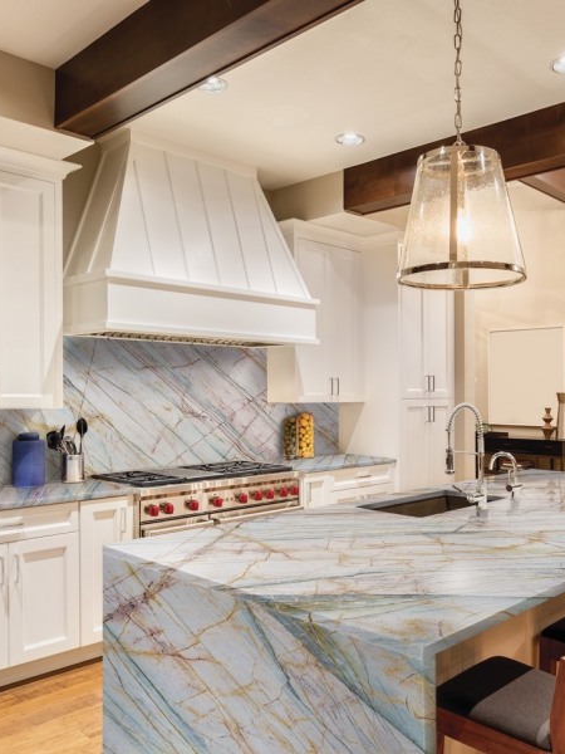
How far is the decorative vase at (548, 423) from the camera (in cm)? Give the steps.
Edges: (545, 407), (549, 439)
True size ≈ 35.0 cm
Size in the image = sqrt((549 - 545)^2 + (439 - 407)^2) = 32 px
Focal length ≈ 690 px
Depth = focal length * true size / size in the image = 690 * 35.0 / 32 = 754.7 cm
